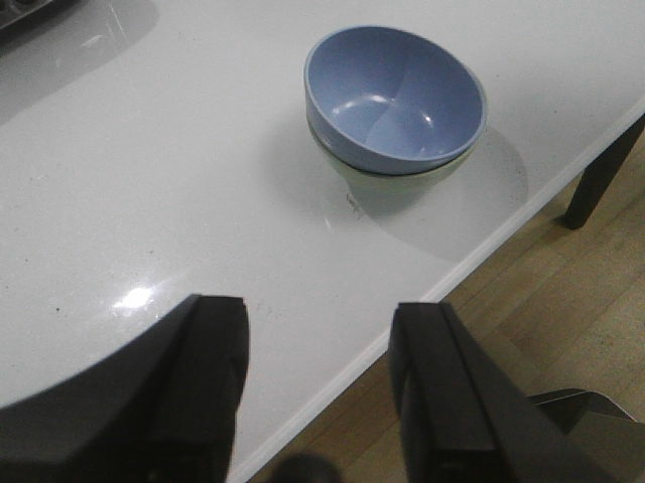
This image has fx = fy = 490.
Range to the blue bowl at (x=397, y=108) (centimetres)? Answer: The range from the camera to the blue bowl at (x=397, y=108) is 41.3 cm.
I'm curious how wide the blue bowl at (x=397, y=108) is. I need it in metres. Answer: In reality, the blue bowl at (x=397, y=108) is 0.129 m wide.
